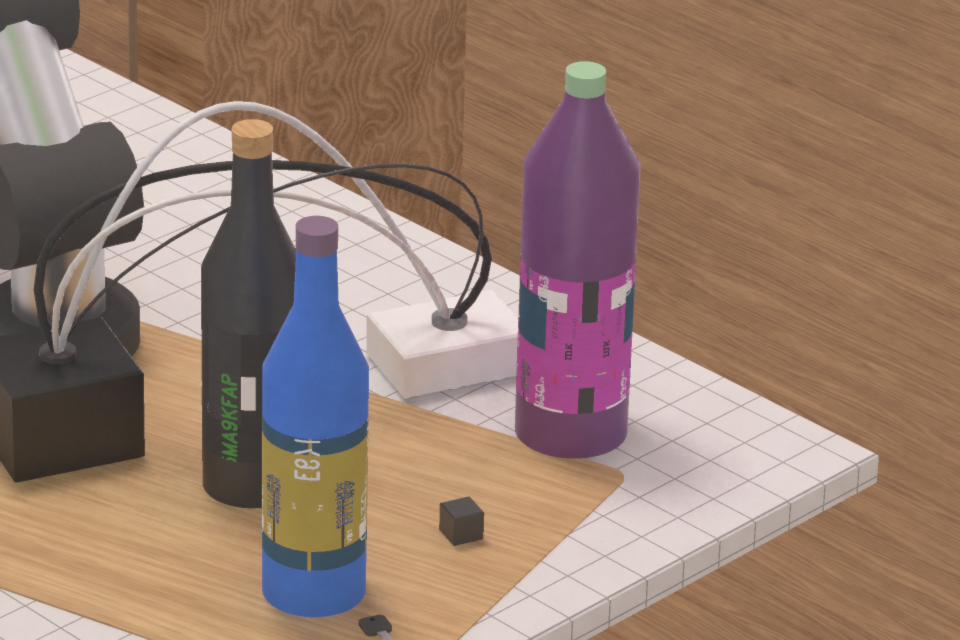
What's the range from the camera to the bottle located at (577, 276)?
3.3 m
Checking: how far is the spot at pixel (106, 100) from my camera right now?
3.9 m
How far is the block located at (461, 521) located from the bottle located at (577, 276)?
0.2 m
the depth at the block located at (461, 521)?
3.2 m
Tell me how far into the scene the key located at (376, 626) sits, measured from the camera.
3.1 m
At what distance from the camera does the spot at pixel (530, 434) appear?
3.4 m
